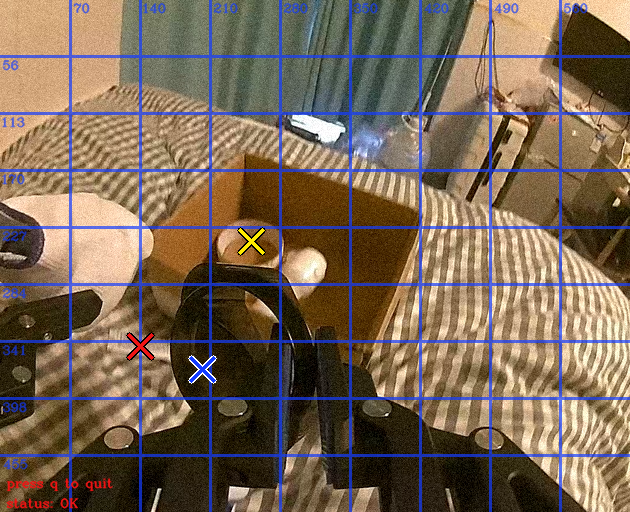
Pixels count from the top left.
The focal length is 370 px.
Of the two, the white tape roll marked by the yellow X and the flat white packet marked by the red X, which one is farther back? The white tape roll.
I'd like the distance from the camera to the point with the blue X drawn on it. 13.2 centimetres.
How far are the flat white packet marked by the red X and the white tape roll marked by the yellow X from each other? 20.5 centimetres.
